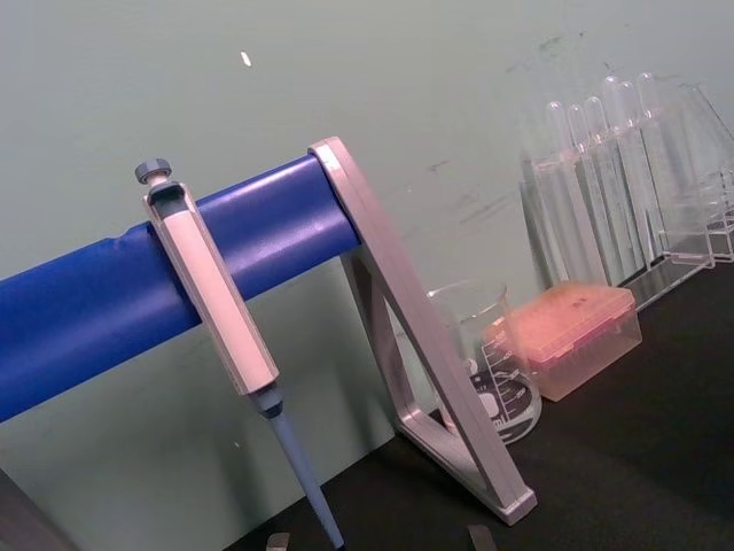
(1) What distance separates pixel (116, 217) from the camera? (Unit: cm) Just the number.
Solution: 40.5
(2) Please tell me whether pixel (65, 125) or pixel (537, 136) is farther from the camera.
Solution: pixel (537, 136)
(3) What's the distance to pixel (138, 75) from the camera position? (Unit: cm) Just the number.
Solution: 40.1
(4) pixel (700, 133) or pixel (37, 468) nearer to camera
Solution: pixel (37, 468)
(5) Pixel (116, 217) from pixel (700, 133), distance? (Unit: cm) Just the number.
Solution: 78.2
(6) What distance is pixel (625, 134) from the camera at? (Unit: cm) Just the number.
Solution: 59.2
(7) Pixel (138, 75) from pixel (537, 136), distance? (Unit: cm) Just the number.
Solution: 45.4
